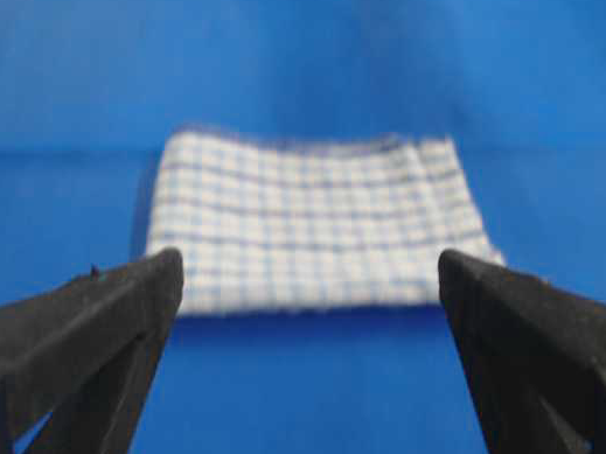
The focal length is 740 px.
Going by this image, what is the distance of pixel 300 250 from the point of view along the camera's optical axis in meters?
0.414

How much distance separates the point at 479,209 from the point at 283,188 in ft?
0.401

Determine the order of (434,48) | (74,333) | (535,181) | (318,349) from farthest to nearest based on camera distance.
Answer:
(434,48)
(535,181)
(318,349)
(74,333)

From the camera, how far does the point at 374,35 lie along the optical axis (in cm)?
60.3

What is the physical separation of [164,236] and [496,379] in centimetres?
29.3

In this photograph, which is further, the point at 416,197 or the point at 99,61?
the point at 99,61

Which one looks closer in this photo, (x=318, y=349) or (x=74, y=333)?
(x=74, y=333)

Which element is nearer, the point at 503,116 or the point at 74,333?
the point at 74,333

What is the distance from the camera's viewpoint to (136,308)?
0.443ft

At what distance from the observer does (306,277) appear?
1.284 ft

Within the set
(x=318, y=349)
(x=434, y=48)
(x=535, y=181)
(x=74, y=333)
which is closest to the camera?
(x=74, y=333)

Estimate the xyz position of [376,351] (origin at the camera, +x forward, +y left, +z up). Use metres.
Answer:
(0.381, -0.038, -0.064)

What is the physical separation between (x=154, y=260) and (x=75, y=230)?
1.000 ft

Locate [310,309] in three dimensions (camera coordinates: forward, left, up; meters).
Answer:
(0.386, -0.004, -0.043)

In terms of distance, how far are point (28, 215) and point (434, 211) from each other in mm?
242

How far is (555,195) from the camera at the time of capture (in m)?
0.472

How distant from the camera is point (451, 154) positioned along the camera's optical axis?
0.469m

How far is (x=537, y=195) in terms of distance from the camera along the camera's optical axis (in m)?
0.471

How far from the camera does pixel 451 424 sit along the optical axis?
353 millimetres

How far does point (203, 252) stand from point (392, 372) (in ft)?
0.389

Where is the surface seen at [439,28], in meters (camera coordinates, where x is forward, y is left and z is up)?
(0.614, -0.112, 0.163)

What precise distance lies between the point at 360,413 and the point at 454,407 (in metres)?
0.046

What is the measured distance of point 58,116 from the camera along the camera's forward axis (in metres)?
0.514
